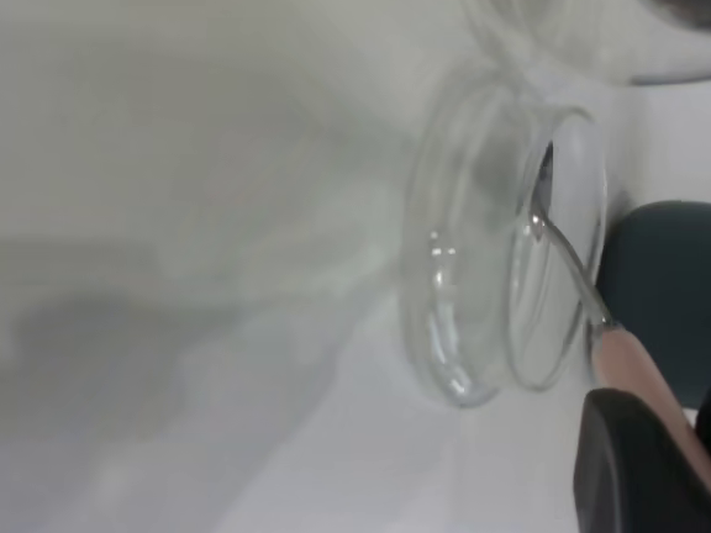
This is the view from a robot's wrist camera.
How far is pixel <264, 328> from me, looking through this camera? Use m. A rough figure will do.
From where the picture was taken, pixel <264, 328> is about 0.14 m away.
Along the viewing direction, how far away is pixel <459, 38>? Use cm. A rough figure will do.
In camera coordinates, pixel <459, 38> has a depth of 19 cm.
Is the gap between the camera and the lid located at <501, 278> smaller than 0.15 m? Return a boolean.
false
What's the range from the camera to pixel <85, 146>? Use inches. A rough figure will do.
Pixel <85, 146> lies at roughly 4 in from the camera.
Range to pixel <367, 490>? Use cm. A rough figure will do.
The distance from the camera to pixel <367, 490> is 18 cm.
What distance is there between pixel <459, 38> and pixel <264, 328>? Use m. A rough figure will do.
Pixel <264, 328> lies at a distance from pixel <459, 38> of about 0.10 m.
